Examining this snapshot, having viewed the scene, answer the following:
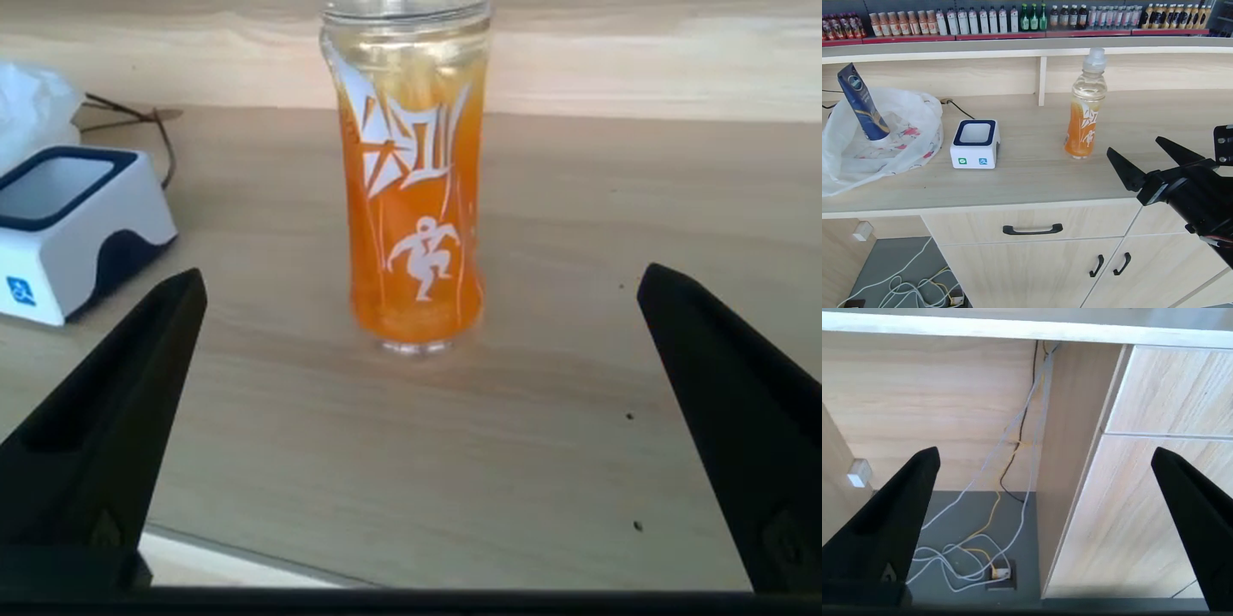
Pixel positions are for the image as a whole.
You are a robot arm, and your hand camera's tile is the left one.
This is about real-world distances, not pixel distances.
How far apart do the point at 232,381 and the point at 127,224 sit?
0.138 metres

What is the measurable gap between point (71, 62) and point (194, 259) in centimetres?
49.7

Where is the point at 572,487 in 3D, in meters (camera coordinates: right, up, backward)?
(0.063, -0.070, -0.222)

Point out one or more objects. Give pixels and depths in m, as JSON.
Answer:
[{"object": "orange drink bottle", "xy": [418, 206], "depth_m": 0.232}]

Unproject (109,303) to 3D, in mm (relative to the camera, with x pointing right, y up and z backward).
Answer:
(-180, 2, -326)

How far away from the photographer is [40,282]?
0.974ft

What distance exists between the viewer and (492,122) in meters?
0.522

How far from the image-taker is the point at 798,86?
0.486m

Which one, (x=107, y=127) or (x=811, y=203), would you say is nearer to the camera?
(x=811, y=203)

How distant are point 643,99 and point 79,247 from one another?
475mm

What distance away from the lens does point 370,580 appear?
0.196 m

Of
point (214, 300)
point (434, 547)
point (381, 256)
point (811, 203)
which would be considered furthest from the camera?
point (811, 203)

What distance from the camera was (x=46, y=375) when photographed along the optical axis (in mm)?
281

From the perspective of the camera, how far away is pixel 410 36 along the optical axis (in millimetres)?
195

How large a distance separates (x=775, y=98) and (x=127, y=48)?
0.676 m

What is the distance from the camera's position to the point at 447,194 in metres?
0.234

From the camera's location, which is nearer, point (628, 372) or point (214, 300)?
point (628, 372)

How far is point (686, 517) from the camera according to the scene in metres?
0.211
